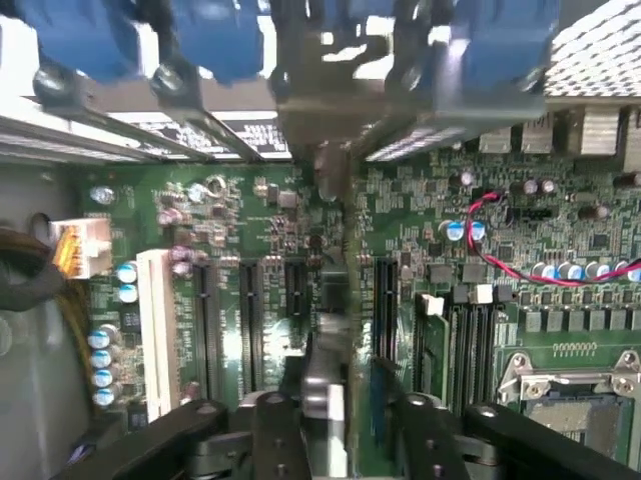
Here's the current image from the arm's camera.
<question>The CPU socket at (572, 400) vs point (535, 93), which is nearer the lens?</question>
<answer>Point (535, 93)</answer>
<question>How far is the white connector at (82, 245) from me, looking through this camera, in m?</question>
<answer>Roughly 0.154 metres</answer>
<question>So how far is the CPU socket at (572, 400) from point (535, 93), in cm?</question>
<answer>Roughly 18.4 centimetres</answer>
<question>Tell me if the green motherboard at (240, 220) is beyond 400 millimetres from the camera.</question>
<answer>Nope</answer>
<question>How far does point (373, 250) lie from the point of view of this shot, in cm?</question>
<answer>Roughly 18.2 centimetres</answer>
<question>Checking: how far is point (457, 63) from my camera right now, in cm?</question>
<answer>Roughly 6.5 centimetres</answer>
